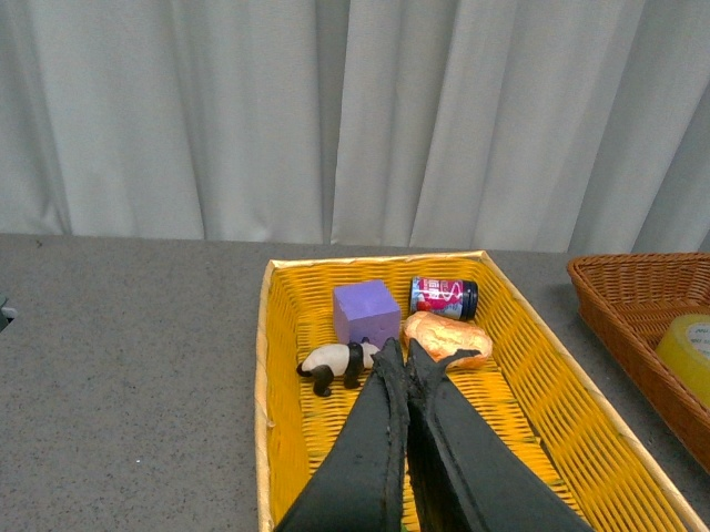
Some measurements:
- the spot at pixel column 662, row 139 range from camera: 630 millimetres
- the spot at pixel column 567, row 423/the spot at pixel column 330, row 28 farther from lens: The spot at pixel column 330, row 28
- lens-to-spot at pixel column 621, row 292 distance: 590 millimetres
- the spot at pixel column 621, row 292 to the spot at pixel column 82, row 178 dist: 764 millimetres
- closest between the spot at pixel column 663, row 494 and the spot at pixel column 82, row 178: The spot at pixel column 663, row 494
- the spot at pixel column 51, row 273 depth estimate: 591 millimetres
